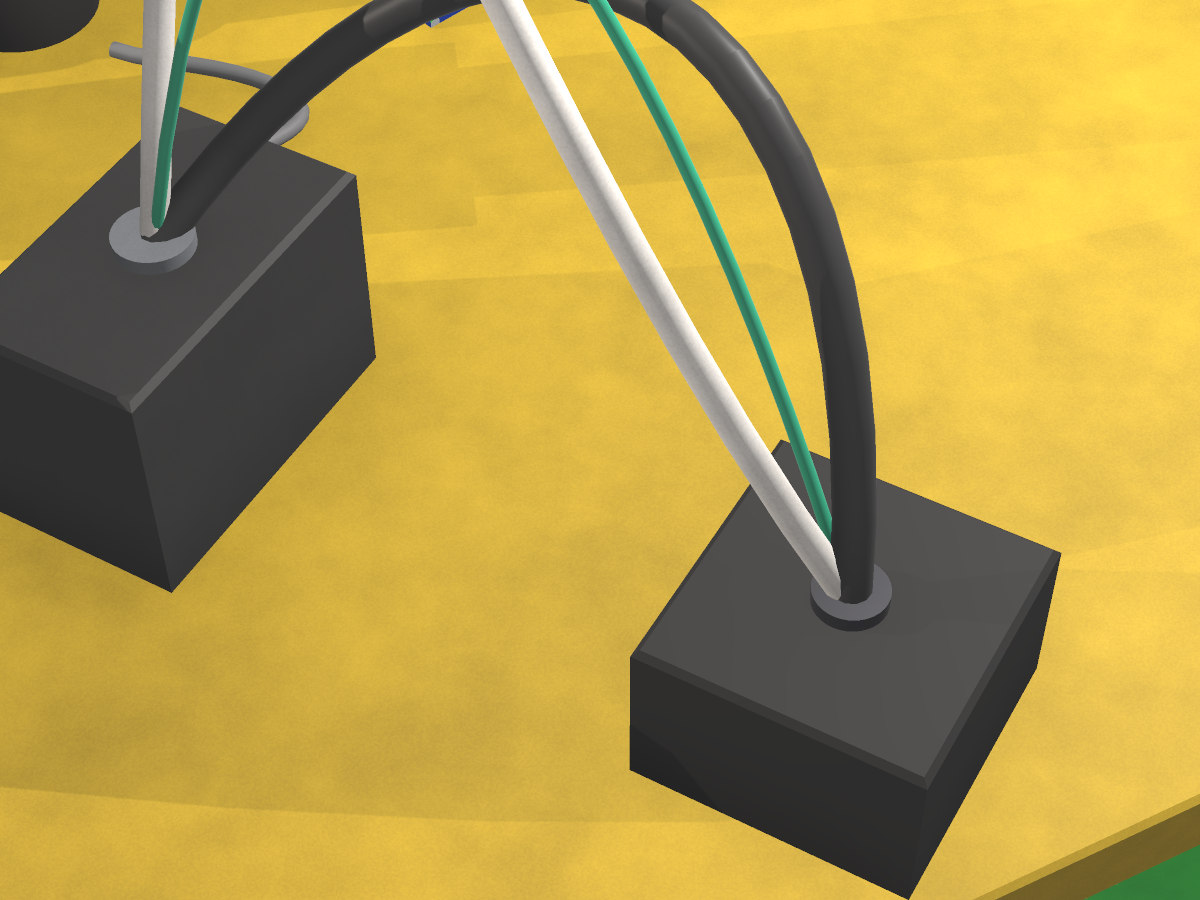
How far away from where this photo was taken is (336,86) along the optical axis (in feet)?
3.03

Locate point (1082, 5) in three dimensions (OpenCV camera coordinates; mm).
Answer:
(191, -176, 955)

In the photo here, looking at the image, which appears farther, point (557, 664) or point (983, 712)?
point (557, 664)

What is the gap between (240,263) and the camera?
0.73 metres

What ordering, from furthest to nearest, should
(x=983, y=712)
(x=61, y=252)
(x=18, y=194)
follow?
1. (x=18, y=194)
2. (x=61, y=252)
3. (x=983, y=712)

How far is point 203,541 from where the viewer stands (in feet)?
2.50

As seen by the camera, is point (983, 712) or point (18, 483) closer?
point (983, 712)

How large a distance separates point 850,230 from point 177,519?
27.3 centimetres

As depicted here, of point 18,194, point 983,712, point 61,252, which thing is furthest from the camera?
point 18,194

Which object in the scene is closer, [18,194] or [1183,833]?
[1183,833]

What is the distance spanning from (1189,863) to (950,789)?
792 millimetres

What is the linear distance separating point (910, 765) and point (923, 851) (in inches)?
1.63

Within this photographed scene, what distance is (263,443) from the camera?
77.5cm

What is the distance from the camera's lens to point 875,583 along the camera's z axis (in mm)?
678

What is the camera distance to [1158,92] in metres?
0.92

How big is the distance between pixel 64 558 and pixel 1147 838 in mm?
346

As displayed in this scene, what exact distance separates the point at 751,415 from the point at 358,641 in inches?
6.18

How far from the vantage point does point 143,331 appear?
71.5 cm

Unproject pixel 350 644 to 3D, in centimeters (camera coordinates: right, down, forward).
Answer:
(-7.7, 6.0, 74.6)

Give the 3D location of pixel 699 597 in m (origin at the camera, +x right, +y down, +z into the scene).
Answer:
(0.028, 0.042, 0.682)

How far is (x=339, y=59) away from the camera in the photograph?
0.70m

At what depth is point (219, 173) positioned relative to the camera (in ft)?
2.38

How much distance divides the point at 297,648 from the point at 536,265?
0.18 m
